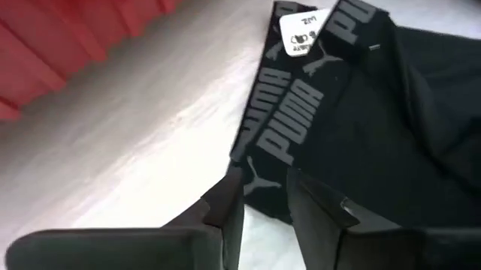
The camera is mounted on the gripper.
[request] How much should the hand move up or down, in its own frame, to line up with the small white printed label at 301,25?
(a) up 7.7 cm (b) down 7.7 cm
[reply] a
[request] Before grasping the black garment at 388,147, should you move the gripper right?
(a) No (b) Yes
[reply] b
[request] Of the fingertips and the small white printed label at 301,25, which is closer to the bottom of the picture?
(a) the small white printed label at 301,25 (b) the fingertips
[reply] b
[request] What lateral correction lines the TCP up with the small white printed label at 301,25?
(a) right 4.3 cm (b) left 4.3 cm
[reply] a
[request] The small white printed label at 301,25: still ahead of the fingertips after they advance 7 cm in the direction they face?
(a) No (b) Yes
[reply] b
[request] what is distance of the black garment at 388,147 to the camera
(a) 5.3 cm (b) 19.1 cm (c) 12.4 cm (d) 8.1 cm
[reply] b
